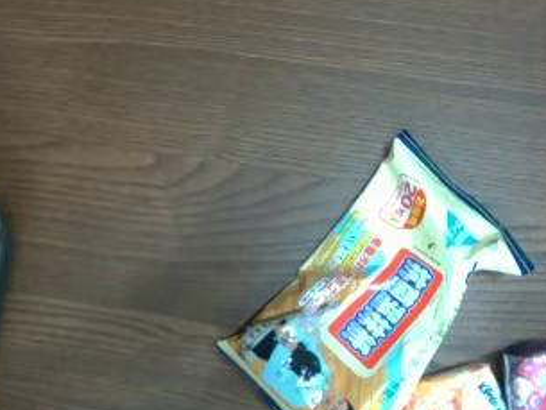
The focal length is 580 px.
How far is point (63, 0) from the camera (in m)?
0.468
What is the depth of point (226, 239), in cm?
45.2
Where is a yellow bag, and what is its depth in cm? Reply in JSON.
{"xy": [335, 348], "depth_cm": 40.8}
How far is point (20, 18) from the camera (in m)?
0.466
